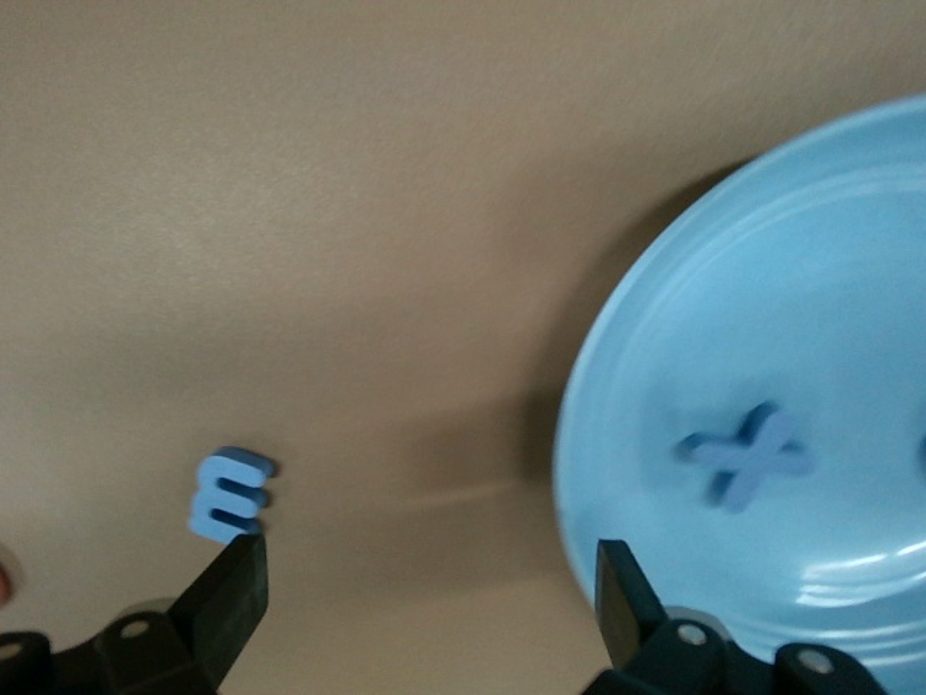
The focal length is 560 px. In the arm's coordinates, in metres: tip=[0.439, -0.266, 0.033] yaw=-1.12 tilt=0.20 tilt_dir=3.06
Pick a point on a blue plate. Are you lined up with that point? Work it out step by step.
Blue plate: at (779, 293)
Going straight down, the gripper lands at: (450, 495)
Gap right in the image: about 0.102 m
Gap up in the image: about 0.076 m
Image right, in the arm's axes = (cos(yaw), sin(yaw)) = (cos(-1.12), sin(-1.12)) = (0.436, -0.900)
Image up, in the arm's axes = (-sin(yaw), cos(yaw)) = (0.900, 0.436)
Move = gap right * image right + gap up * image up = 0.102 * (0.436, -0.900) + 0.076 * (0.900, 0.436) = (0.113, -0.059) m
New position = tip + move = (0.439, -0.266) + (0.113, -0.059) = (0.552, -0.325) m
Distance to move = sqrt(0.113^2 + (-0.059)^2) = 0.127 m
Lined up (within 0.02 m)? 0.127 >= 0.02, so no
